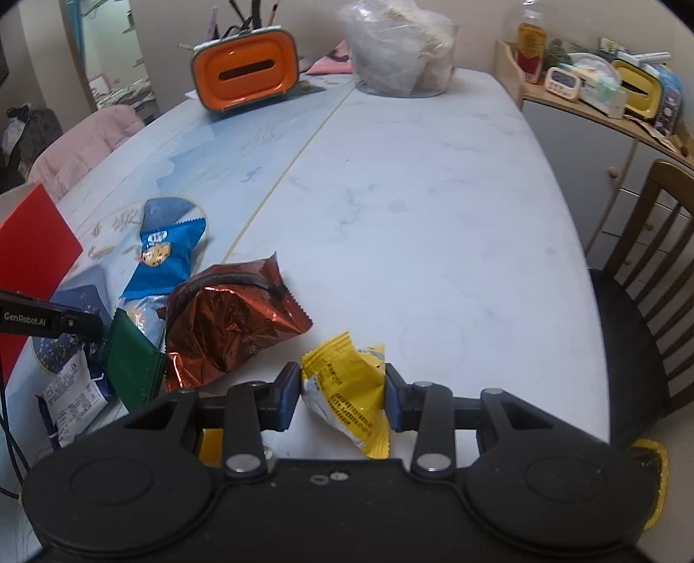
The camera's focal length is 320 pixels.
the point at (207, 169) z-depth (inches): 14.6
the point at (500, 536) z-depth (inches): 1.4
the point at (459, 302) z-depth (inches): 8.4
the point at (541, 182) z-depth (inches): 11.8
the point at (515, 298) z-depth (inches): 8.2
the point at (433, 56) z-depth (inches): 16.6
